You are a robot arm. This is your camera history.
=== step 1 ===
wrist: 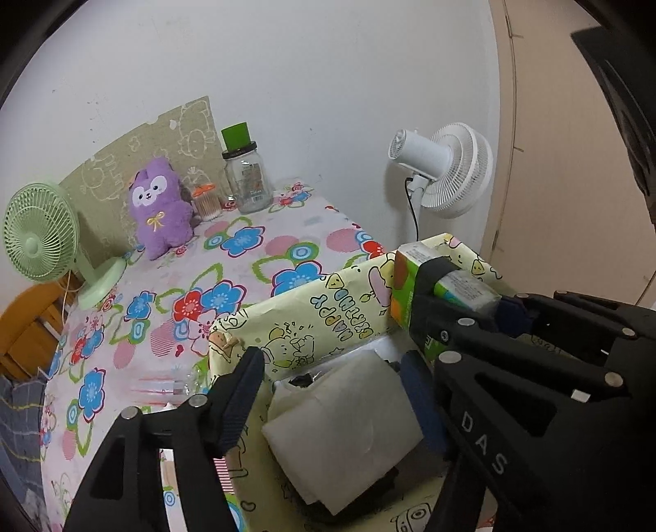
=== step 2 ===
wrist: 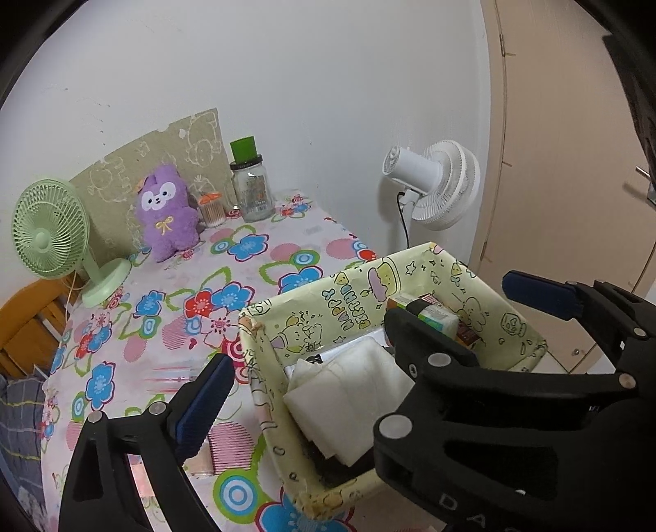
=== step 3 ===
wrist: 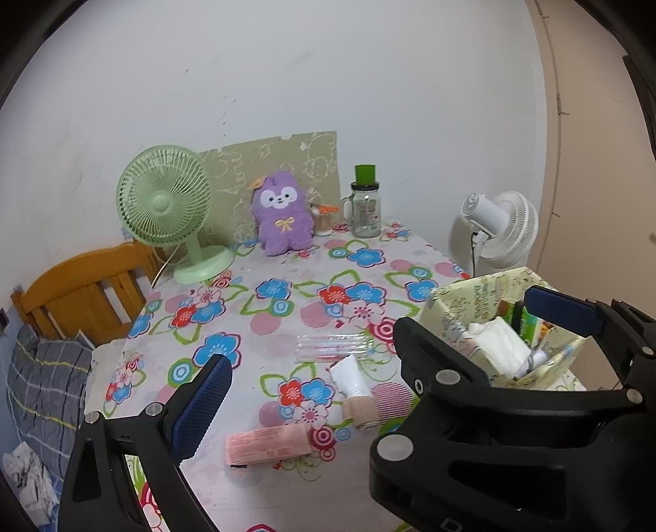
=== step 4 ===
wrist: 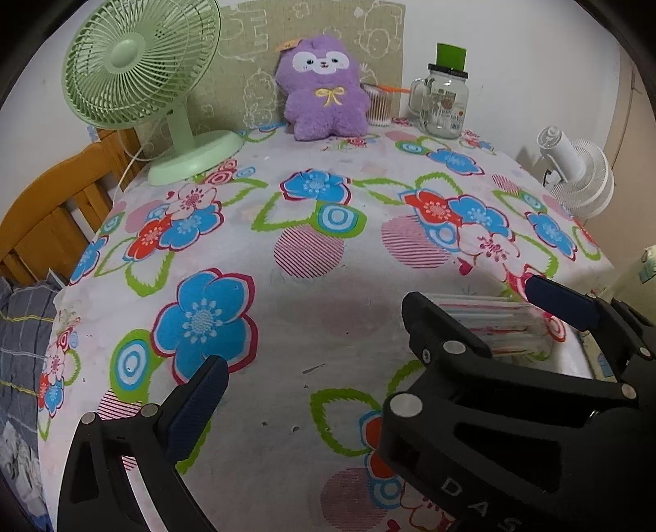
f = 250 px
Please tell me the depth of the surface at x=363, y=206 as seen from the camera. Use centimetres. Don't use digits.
Twenty-two centimetres
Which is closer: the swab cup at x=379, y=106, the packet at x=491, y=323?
The packet
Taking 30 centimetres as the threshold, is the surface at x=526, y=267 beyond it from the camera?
No
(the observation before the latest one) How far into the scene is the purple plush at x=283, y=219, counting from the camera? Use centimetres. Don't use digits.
Fifty-eight centimetres
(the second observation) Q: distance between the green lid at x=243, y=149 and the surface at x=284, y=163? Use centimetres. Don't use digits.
Nineteen centimetres
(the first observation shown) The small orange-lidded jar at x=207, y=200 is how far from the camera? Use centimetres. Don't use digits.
Forty-nine centimetres
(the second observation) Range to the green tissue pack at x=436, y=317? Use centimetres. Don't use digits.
Nineteen centimetres
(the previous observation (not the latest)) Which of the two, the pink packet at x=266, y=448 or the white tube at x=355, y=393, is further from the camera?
The white tube
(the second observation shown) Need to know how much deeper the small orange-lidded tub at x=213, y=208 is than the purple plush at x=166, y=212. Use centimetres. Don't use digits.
Eight centimetres
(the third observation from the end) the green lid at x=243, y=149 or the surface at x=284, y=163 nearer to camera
The green lid at x=243, y=149
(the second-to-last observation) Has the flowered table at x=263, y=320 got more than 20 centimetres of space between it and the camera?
Yes
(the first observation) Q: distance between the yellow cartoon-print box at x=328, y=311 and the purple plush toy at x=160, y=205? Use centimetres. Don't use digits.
Forty-five centimetres
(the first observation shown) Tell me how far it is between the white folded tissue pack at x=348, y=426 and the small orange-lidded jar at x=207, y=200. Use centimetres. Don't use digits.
Fifty-three centimetres
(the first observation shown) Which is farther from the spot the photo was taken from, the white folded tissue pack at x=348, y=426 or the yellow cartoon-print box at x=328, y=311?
The yellow cartoon-print box
